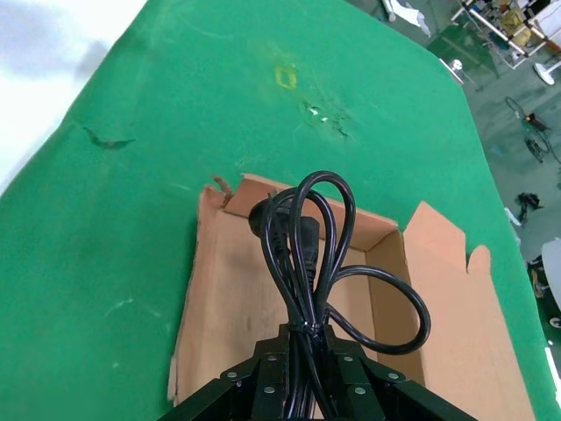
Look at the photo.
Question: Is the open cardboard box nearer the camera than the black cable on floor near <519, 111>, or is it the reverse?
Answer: open cardboard box

